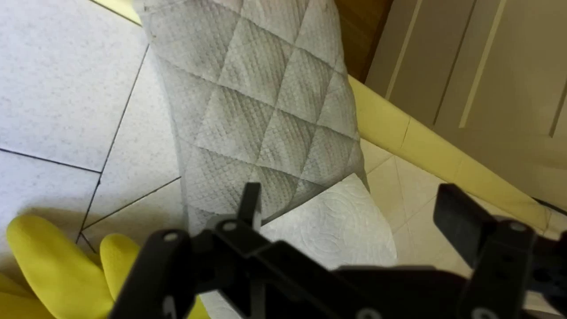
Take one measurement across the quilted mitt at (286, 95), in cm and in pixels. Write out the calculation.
Physical size ≈ 15.1 cm
Endpoints: (172, 117), (349, 84)
Size in pixels = sqrt((349 - 172)^2 + (117 - 84)^2) = 180 px
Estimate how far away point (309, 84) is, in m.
0.260
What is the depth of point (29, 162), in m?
0.209
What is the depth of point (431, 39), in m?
1.189
